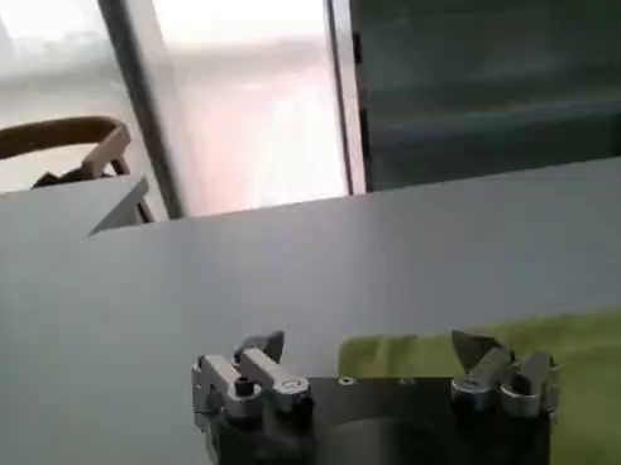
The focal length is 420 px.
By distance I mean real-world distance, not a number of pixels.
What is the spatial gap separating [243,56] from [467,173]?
0.86m

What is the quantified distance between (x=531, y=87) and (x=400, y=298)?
108.6 cm

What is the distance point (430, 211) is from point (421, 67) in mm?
1004

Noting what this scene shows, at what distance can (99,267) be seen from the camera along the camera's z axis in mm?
400

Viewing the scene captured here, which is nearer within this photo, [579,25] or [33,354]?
[33,354]

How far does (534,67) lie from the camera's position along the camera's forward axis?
1.25 metres

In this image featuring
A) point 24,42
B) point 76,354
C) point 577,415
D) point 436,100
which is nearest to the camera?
point 577,415

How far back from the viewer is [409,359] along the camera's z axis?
0.766 feet

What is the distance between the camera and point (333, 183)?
1.63 m

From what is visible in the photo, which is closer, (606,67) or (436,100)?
(436,100)

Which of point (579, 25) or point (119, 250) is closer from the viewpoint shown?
point (119, 250)

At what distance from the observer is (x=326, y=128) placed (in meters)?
1.53

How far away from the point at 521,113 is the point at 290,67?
2.664 ft

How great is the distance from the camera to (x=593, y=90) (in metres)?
1.02

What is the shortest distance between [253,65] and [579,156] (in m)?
1.16

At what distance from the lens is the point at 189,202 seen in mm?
1692

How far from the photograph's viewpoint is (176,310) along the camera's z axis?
319mm

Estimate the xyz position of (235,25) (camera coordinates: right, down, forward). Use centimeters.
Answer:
(-24.4, -68.2, 140.3)

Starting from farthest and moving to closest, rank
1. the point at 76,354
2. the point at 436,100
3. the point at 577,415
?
the point at 436,100, the point at 76,354, the point at 577,415

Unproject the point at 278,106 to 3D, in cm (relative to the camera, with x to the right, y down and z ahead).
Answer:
(-11.0, -44.9, 150.9)

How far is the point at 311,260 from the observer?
35.3 centimetres

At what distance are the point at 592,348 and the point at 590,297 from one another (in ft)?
0.16

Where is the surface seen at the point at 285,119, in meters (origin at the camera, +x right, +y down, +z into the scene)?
(-0.089, -0.409, 1.528)
